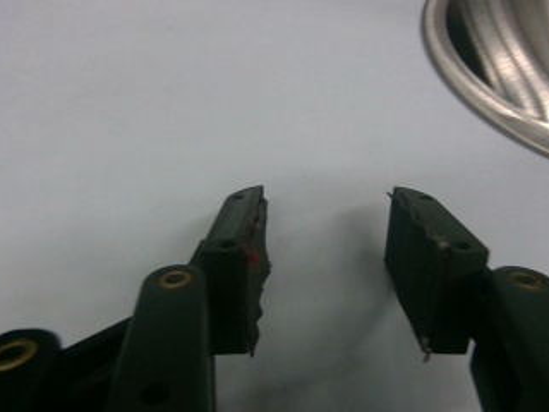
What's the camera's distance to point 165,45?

6.5 inches

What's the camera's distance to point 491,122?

5.3 inches

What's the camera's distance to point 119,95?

5.9 inches

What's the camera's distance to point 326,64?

6.1 inches

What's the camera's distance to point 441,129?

5.3 inches

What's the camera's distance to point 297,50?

6.3 inches

